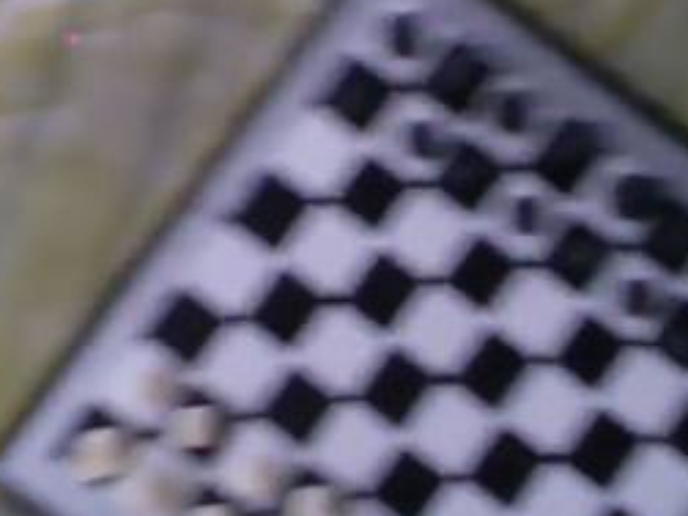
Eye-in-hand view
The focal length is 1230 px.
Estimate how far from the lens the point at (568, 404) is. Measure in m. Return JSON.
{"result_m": 0.401}
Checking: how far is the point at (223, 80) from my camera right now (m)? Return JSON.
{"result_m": 0.412}
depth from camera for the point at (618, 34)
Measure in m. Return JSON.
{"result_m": 0.415}
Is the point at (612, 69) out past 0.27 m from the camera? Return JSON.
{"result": true}
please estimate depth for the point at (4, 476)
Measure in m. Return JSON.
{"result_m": 0.398}
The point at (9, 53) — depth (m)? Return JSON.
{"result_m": 0.411}
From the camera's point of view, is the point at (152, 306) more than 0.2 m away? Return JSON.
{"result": true}
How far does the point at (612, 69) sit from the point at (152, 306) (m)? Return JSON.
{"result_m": 0.172}
